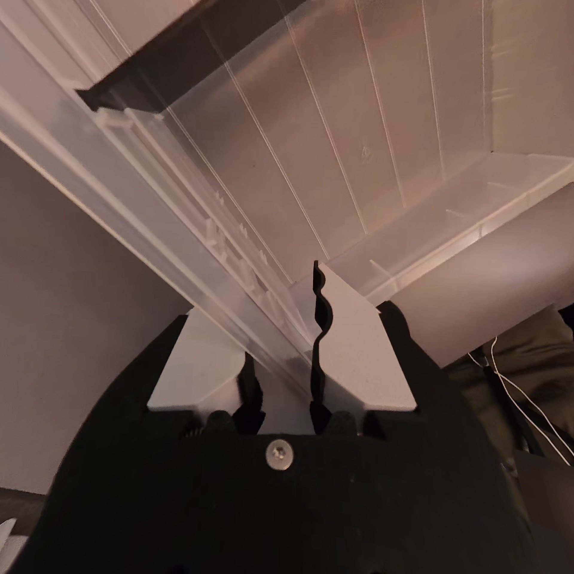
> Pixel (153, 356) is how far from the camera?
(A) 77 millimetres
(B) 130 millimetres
A
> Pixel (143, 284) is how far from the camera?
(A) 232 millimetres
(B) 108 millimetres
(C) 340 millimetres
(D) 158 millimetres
D
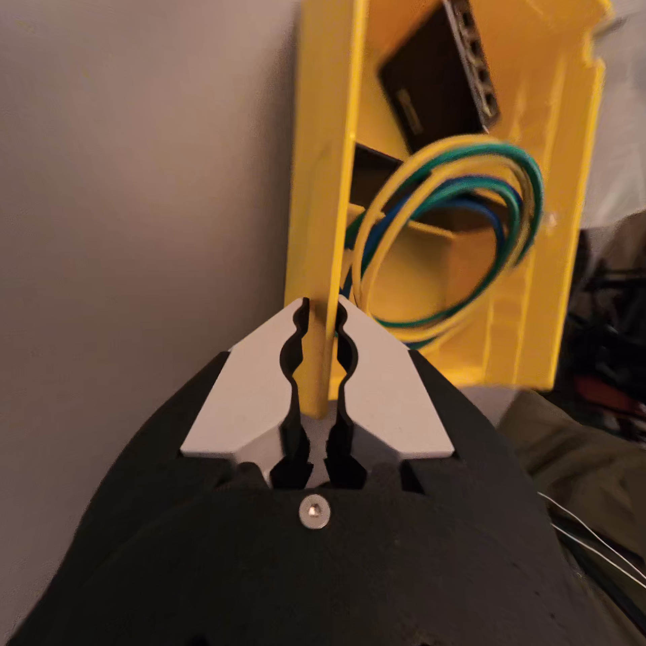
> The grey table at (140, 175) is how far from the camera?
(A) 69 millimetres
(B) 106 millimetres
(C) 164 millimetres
C
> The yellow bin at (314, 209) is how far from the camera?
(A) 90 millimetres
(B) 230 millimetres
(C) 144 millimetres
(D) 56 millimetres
C
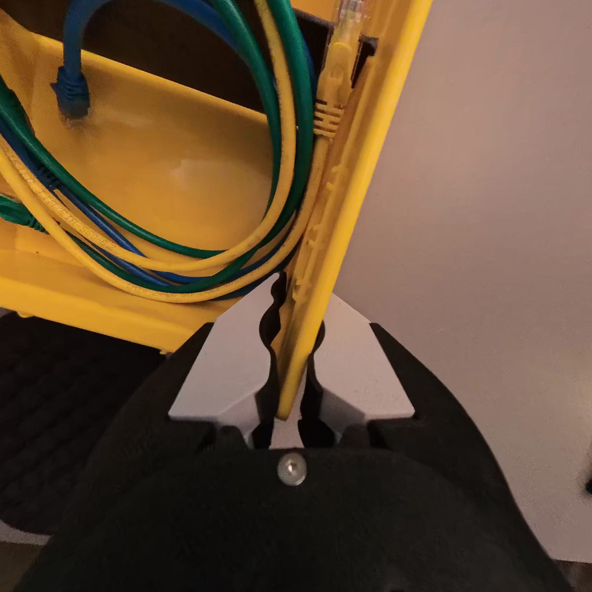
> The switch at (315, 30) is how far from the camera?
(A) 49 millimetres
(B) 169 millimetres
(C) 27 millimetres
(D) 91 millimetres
D
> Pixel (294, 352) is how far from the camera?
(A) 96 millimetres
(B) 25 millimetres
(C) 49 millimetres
A
